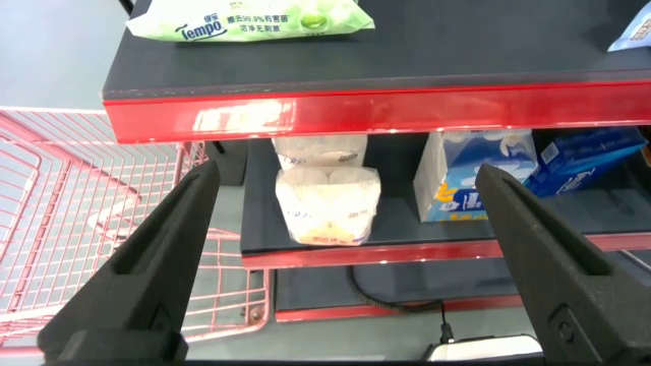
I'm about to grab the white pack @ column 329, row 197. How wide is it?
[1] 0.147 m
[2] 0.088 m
1
